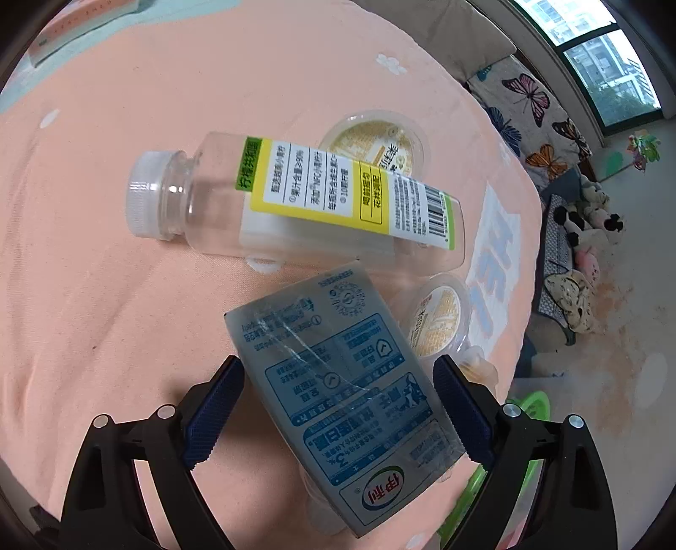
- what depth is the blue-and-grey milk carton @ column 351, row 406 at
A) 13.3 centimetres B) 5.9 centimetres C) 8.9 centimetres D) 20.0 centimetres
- C
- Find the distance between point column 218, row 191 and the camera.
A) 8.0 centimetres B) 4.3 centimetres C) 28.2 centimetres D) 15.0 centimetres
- A
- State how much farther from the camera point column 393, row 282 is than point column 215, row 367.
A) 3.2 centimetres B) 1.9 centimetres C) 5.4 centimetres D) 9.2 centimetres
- C
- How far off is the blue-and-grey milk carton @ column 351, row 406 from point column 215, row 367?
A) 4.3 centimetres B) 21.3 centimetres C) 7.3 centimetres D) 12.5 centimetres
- C
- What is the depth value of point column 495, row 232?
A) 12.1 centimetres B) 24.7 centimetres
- B
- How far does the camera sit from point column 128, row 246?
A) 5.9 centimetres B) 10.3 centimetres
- B
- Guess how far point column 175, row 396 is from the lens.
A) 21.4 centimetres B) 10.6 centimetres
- B
